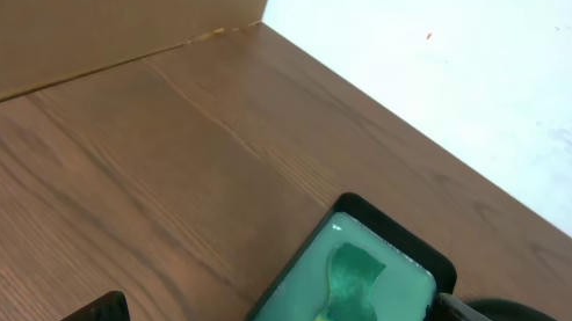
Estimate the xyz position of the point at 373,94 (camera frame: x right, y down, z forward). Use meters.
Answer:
(0.184, -0.139, 0.810)

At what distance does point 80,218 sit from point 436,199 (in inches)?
21.41

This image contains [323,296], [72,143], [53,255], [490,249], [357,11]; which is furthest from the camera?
[357,11]

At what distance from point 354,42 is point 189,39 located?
12.98 inches

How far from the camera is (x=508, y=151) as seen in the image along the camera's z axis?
2.276 feet

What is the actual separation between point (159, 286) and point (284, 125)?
0.35 meters

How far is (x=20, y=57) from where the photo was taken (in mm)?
500

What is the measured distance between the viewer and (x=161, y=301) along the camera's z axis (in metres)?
0.39

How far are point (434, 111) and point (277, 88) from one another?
309mm

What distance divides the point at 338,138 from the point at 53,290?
1.596 ft

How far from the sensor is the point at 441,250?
56.8cm

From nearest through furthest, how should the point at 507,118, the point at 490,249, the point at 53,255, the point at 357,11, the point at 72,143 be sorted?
the point at 53,255, the point at 72,143, the point at 490,249, the point at 507,118, the point at 357,11

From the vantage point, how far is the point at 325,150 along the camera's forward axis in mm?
648

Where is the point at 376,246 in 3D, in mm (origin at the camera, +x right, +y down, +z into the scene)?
(127, 121, 527)

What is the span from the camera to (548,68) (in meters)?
0.61

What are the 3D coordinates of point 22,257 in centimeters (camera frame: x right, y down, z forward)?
(-27.2, 10.0, 37.6)

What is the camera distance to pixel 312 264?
18.68 inches

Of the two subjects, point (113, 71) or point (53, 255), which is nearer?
point (53, 255)

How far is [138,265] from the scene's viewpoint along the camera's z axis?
40.9 cm

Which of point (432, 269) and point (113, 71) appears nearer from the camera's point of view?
point (432, 269)

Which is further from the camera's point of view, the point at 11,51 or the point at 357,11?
the point at 357,11

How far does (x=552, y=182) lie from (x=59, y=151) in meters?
0.79

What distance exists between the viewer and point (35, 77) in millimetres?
532
